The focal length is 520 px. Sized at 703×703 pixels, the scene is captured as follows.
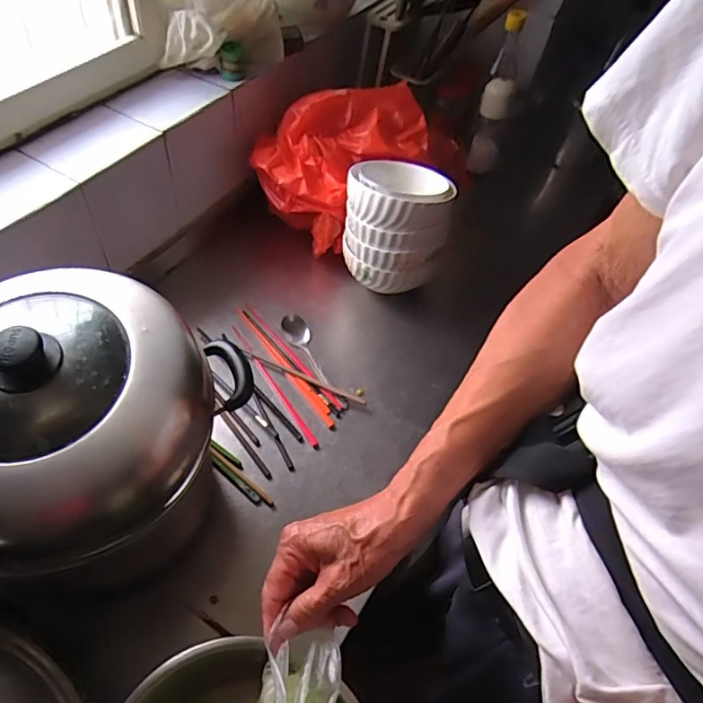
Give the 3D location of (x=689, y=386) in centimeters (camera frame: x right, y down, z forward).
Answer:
(14.3, 1.8, 23.8)

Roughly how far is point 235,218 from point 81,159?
0.261 m

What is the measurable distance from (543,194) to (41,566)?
1.168 meters

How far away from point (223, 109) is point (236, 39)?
0.104 meters

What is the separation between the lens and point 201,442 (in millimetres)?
481

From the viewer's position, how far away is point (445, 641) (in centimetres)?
54.2

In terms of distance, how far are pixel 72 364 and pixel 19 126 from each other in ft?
1.471

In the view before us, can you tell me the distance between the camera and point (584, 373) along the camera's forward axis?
1.054ft

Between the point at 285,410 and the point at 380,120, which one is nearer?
the point at 285,410

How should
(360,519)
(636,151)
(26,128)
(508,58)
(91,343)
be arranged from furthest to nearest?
(508,58) → (26,128) → (91,343) → (360,519) → (636,151)

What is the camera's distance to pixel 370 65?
3.412 ft

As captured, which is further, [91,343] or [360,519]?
[91,343]

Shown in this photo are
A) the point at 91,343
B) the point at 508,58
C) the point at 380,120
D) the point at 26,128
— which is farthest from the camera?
the point at 508,58

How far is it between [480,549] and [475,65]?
3.372 ft

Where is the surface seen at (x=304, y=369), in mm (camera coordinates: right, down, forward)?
(-73, 32, 741)

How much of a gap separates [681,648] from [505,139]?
0.997 meters

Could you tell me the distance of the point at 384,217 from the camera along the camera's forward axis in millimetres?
734

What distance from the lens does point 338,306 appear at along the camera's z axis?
856 millimetres

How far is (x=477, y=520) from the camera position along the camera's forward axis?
0.385m

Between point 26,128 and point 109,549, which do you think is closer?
point 109,549

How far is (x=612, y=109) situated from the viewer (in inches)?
12.93

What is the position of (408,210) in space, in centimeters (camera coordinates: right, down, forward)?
(6.8, -17.9, 71.8)

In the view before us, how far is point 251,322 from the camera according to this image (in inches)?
31.09
